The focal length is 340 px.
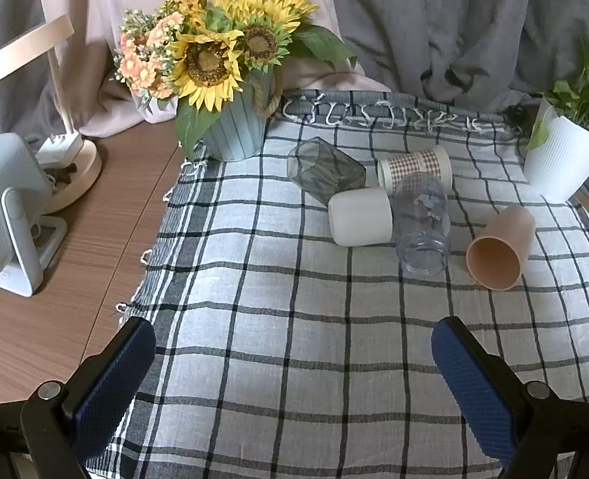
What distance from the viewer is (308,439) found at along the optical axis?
270 millimetres

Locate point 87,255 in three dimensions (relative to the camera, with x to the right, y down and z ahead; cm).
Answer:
(-28.9, 2.5, 40.9)

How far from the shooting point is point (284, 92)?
1.877 ft

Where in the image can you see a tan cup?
(502, 246)

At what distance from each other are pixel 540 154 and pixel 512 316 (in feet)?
0.946

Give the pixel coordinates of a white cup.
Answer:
(361, 216)

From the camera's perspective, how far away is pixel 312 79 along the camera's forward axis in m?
0.565

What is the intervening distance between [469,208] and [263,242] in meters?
0.300

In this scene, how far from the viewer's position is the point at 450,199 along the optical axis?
1.503ft

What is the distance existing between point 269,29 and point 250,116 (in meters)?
0.148

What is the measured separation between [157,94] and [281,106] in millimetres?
287

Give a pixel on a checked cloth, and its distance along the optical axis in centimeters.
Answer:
(297, 345), 33.1 centimeters

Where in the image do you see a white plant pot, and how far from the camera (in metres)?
(563, 163), 0.396 metres

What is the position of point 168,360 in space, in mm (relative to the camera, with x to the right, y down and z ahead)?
(-129, 126, 318)

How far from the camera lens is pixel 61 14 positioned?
0.394 metres

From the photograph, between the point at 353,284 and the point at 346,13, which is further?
the point at 346,13

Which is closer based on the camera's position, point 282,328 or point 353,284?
point 282,328

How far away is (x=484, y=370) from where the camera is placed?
0.074 metres

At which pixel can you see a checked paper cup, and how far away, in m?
(416, 169), 0.419 m

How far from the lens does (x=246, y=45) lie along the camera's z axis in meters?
0.323

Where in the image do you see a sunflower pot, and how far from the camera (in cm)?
(237, 124), 45.7 cm

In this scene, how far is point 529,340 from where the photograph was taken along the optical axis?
1.026 feet

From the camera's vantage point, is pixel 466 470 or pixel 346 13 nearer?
pixel 466 470
